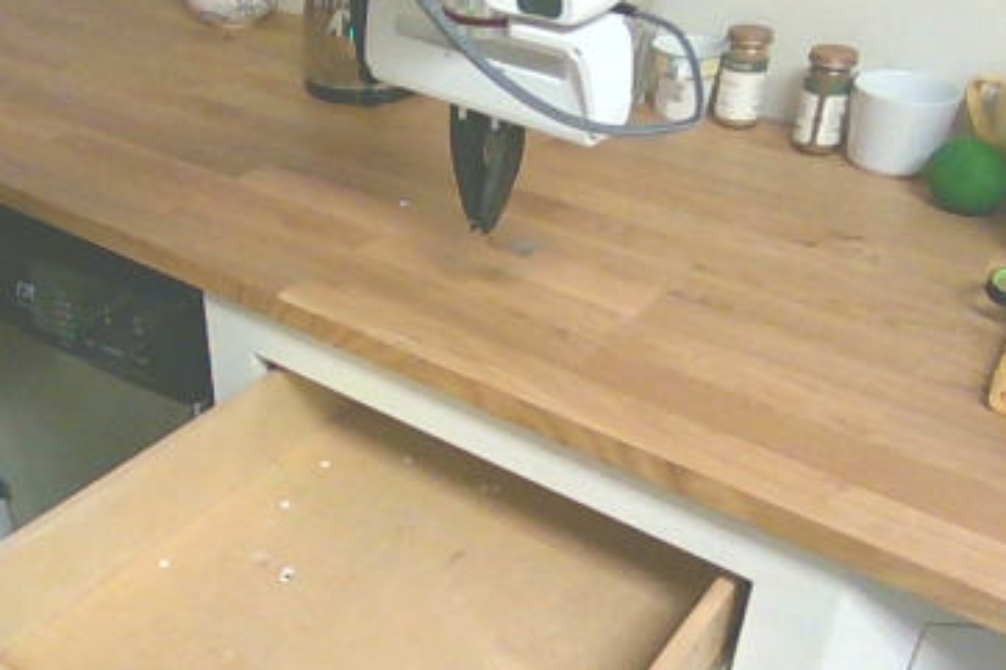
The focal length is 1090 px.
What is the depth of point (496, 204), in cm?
77.3
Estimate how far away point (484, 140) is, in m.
0.749
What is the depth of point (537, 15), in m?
0.647
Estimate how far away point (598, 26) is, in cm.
64.6
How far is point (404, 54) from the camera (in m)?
0.753
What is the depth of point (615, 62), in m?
0.656
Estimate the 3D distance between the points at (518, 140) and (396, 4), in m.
0.124
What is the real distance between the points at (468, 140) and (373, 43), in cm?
9.7
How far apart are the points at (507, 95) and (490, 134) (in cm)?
4.0
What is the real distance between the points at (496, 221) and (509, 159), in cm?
5.1
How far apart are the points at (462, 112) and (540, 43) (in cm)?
9.0
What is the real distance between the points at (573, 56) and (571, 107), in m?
0.033
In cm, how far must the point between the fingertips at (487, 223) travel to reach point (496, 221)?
1.3
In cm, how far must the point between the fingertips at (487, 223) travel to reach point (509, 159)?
6.1
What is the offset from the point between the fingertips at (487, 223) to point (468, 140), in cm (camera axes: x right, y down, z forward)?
-1.8, -5.4, -4.0
